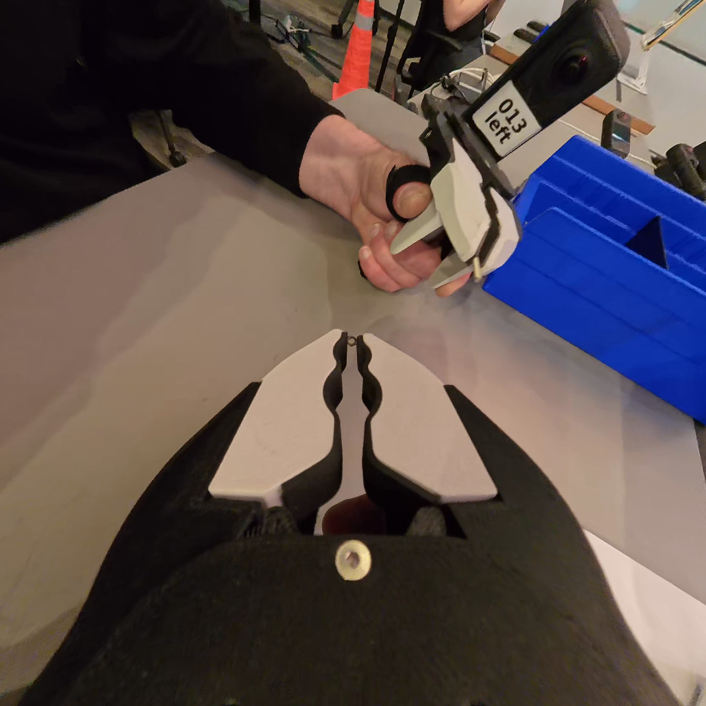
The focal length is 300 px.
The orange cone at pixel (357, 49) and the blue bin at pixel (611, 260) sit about 2684 millimeters from each other.
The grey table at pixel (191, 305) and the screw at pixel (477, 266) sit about 199 millimeters from each other.
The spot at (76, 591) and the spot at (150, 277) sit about 193 millimeters from each other.
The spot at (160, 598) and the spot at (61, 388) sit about 193 millimeters from each other.
